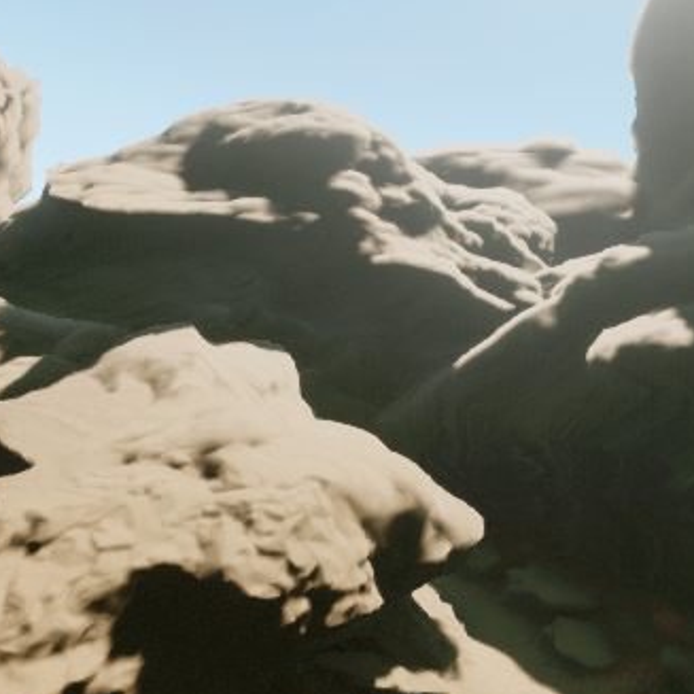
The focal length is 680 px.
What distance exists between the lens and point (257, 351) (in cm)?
3209

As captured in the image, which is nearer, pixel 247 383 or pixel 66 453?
pixel 66 453

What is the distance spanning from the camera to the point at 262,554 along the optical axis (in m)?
18.7

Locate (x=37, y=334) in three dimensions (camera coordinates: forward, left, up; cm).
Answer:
(5776, 2618, 142)

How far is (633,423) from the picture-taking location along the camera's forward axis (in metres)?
31.4

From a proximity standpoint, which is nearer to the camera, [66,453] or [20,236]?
[66,453]

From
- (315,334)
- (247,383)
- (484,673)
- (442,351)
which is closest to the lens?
(484,673)

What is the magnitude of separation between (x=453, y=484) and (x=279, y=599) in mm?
24324

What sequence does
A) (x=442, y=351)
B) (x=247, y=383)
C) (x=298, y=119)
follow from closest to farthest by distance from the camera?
1. (x=247, y=383)
2. (x=298, y=119)
3. (x=442, y=351)

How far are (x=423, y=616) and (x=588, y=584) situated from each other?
11089 millimetres

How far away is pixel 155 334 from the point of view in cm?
3029

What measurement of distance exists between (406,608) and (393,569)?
11.8 feet

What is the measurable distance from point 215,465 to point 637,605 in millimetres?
20108

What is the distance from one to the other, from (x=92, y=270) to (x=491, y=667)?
1050 inches

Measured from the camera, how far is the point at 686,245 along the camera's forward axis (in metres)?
37.4

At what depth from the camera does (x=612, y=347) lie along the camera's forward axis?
32.4m

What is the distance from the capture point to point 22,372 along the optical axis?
5131cm

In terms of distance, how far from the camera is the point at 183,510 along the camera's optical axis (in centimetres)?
1960

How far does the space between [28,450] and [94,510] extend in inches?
143

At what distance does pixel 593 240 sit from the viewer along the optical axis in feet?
221

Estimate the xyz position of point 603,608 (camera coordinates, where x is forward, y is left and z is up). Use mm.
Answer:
(31683, -11221, -11118)

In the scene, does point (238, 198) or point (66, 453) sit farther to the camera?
point (238, 198)

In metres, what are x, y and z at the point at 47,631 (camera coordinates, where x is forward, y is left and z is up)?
(16.24, 6.68, -6.18)
